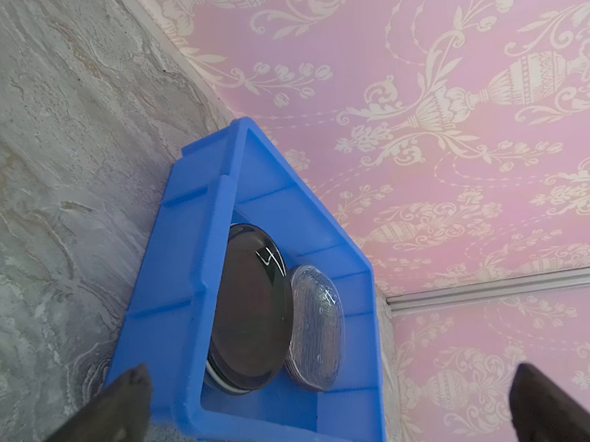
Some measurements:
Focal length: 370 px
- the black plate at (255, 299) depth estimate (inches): 16
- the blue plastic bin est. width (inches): 9
